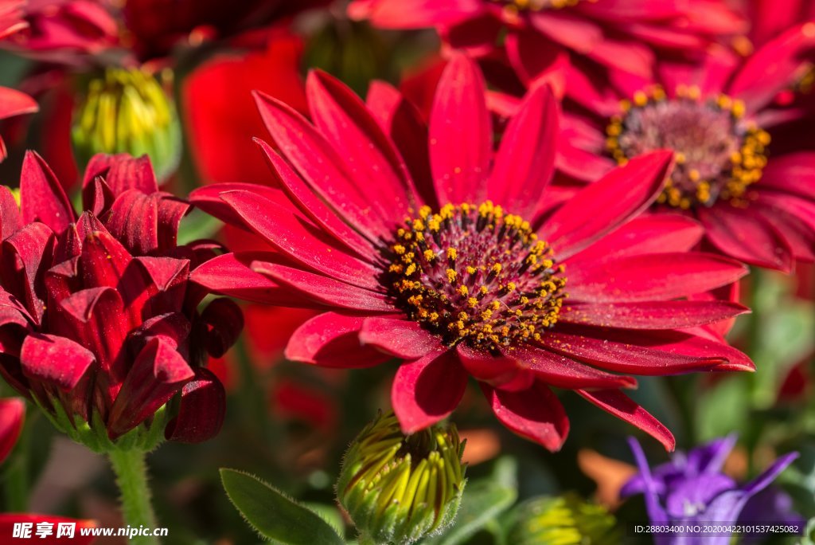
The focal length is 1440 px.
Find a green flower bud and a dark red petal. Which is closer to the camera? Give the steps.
Green flower bud: at (128, 120), depth ≈ 16.3 cm
Dark red petal: at (646, 350), depth ≈ 14.0 cm
Compare the depths: 14.0 < 16.3
Answer: dark red petal
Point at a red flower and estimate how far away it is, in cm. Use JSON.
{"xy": [469, 260], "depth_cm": 15.4}
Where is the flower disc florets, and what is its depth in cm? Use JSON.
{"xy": [474, 276], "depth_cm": 15.2}
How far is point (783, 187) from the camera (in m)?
0.170
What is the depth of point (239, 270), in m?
0.131
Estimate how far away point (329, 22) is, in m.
0.186
